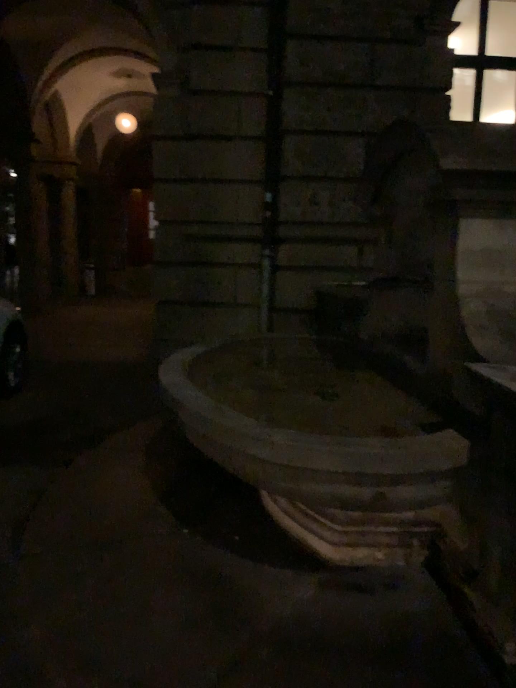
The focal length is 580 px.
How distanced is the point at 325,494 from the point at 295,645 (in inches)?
22.7

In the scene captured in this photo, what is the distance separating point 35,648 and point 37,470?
1807mm

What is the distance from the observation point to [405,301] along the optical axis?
363 cm

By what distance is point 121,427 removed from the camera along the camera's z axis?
476 centimetres

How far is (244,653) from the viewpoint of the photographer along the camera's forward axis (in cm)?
215

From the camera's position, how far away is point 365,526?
283 centimetres

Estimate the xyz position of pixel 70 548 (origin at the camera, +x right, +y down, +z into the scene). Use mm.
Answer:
(-913, 1034, 2814)

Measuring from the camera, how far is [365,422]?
13.8ft

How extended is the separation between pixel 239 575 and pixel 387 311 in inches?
83.6

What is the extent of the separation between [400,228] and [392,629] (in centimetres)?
244

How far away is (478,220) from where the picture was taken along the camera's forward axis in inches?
106

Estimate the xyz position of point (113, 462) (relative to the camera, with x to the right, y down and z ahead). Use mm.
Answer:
(-989, 864, 3957)

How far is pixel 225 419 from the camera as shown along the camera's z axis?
2395mm

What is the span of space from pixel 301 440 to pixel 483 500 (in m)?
0.86

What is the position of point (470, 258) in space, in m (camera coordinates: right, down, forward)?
(1.02, -0.37, 2.75)

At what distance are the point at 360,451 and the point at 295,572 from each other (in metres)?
0.94

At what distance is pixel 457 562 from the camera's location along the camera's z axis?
2.66 m

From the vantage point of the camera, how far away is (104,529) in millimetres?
3010
